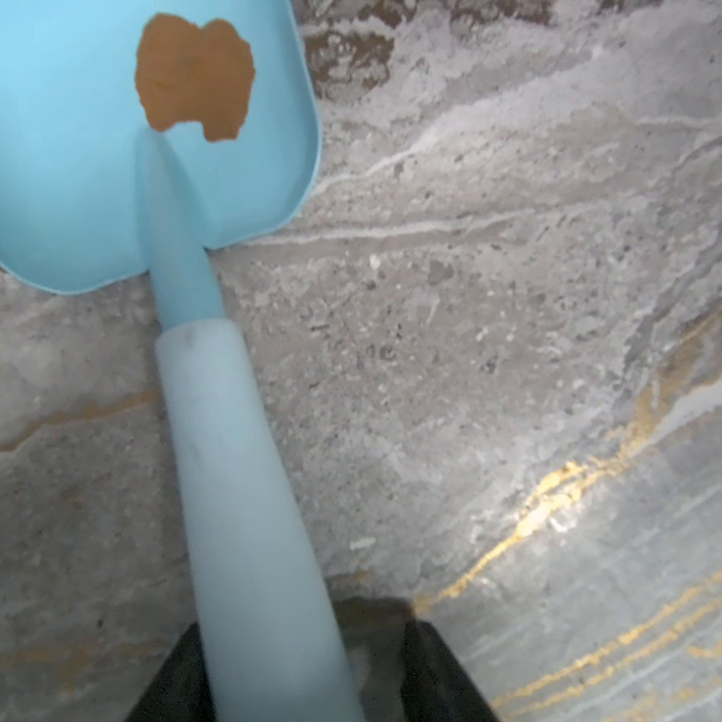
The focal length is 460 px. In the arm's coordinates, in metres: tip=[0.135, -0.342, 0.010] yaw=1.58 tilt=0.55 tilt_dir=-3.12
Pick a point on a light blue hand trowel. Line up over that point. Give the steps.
Light blue hand trowel: pixel (95, 199)
Going straight down, the gripper lands at: (318, 646)
Gap right in the picture ~ -0.047 m
Gap up in the picture ~ 0.089 m
Picture right, in the arm's axes = (cos(yaw), sin(yaw)) = (cos(1.58), sin(1.58)) = (-0.009, 1.000)
Picture up, in the arm's axes = (-sin(yaw), cos(yaw)) = (-1.000, -0.009)
Move = gap right * picture right + gap up * picture up = -0.047 * (-0.009, 1.000) + 0.089 * (-1.000, -0.009) = (-0.089, -0.048) m
Target = tip + move = (0.135, -0.342) + (-0.089, -0.048) = (0.046, -0.390) m
Distance to move = sqrt((-0.089)**2 + (-0.048)**2) = 0.101 m
Lined up to begin with (within 0.02 m)? 0.101 >= 0.02, so no
